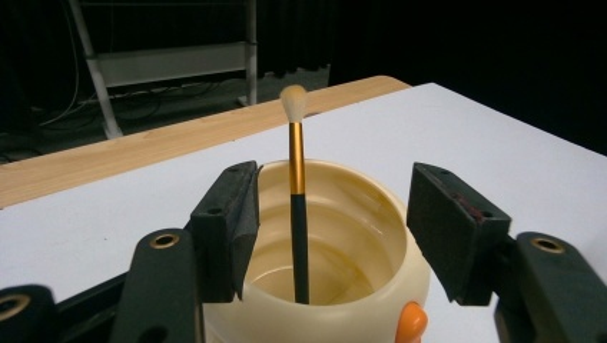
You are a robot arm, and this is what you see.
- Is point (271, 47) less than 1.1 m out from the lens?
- No
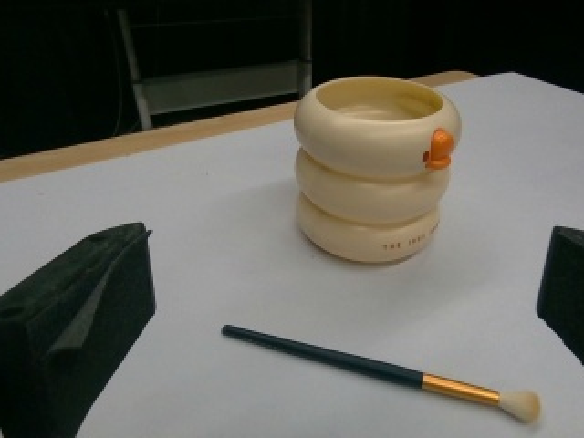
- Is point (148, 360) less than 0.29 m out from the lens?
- Yes
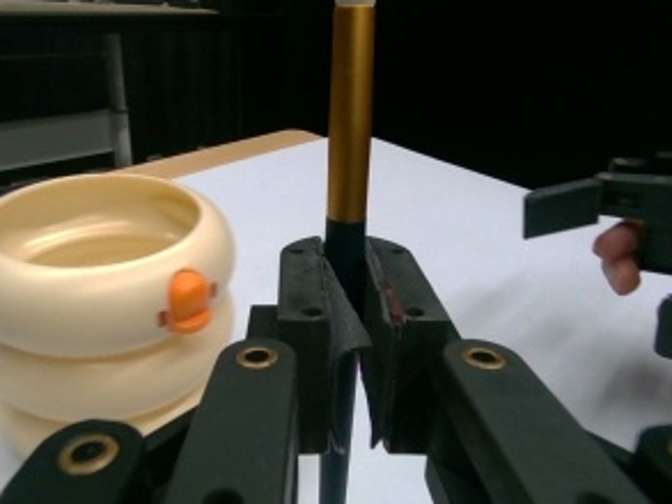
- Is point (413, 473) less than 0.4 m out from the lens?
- Yes
